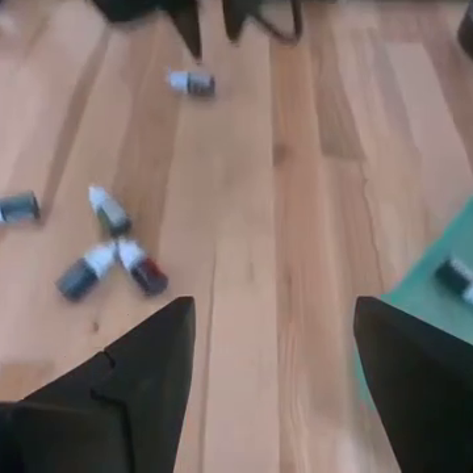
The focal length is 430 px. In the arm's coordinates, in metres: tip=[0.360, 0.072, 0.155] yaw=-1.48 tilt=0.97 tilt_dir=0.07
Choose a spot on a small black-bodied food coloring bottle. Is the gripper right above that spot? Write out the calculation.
Small black-bodied food coloring bottle: at (83, 275)
Where the gripper would land: (241, 437)
Gap right in the image: about -0.108 m
Gap up in the image: about 0.097 m
Image right, in the arm's axes = (cos(yaw), sin(yaw)) = (cos(-1.48), sin(-1.48)) = (0.091, -0.996)
Image up, in the arm's axes = (-sin(yaw), cos(yaw)) = (0.996, 0.091)
Move = gap right * image right + gap up * image up = -0.108 * (0.091, -0.996) + 0.097 * (0.996, 0.091) = (0.087, 0.116) m
Goal = tip + move = (0.360, 0.072) + (0.087, 0.116) = (0.447, 0.188) m
Distance to move = sqrt(0.087^2 + 0.116^2) = 0.145 m
Lined up (within 0.02 m)? 0.145 >= 0.02, so no
